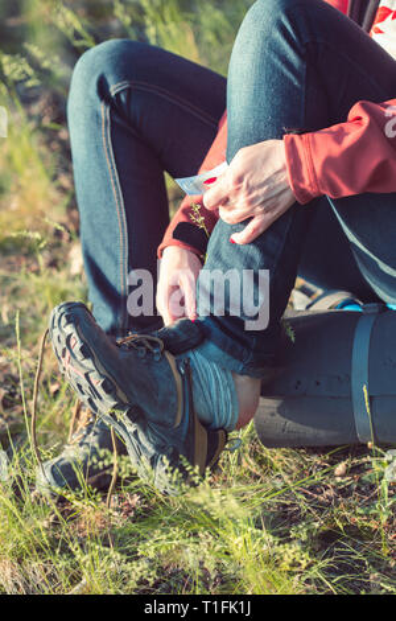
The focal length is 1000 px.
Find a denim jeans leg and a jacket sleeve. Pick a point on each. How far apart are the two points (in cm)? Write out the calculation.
Denim jeans leg: at (133, 159), depth ≈ 144.4 cm
Jacket sleeve: at (185, 212), depth ≈ 136.0 cm
Gap across the image ≈ 11.3 cm
Depth gap = 144.4 − 136.0 = 8.4 cm
Straight-line distance = √(gap across the image² + depth gap²) = √(11.3² + 8.4²) = 14.1 cm
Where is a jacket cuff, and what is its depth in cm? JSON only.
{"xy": [301, 168], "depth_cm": 117.7}
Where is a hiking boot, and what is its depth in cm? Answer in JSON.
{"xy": [139, 393], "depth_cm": 121.3}
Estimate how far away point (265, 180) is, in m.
1.20
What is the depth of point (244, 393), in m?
1.27
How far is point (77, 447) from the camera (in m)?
1.37
